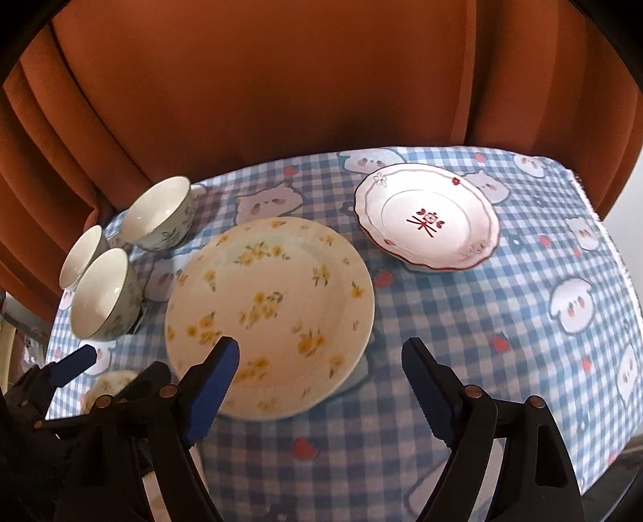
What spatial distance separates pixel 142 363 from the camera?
226 mm

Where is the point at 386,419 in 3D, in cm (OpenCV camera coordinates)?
(5.6, 12.1, 17.7)

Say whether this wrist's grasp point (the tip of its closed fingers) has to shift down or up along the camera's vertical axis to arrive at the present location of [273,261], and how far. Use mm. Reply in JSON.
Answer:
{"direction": "up", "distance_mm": 52}

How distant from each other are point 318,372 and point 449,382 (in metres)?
0.118

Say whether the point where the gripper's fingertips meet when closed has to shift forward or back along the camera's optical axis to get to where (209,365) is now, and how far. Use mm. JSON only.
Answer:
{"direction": "back", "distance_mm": 45}

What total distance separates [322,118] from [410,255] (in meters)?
0.262

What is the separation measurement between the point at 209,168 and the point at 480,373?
0.496m

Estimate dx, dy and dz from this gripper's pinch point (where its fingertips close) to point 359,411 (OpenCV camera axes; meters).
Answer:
(0.033, 0.078, 0.055)

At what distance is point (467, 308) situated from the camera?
0.715ft

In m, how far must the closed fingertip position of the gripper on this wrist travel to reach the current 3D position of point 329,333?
0.073

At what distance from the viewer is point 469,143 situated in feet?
1.176

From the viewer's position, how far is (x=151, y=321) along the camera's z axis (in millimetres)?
257

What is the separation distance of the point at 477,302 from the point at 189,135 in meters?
0.469

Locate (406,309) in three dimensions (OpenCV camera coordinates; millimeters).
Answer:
(84, 33, 229)

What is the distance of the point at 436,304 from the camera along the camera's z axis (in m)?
0.226

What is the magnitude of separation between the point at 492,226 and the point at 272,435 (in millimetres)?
313

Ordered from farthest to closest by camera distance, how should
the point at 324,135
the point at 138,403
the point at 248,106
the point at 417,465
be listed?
1. the point at 324,135
2. the point at 248,106
3. the point at 417,465
4. the point at 138,403

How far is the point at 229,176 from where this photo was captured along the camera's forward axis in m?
0.387

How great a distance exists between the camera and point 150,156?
0.329 metres

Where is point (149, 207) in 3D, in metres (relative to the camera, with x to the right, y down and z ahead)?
(-0.262, -0.104, 0.304)

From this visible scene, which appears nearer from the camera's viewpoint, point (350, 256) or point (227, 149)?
point (350, 256)

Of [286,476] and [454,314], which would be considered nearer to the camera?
[286,476]

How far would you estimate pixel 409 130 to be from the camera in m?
0.344

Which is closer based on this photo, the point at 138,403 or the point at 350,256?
the point at 138,403

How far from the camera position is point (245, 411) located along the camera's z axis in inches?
6.46

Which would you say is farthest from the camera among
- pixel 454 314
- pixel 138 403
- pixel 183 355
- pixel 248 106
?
pixel 248 106

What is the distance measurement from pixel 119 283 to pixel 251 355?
0.701 feet
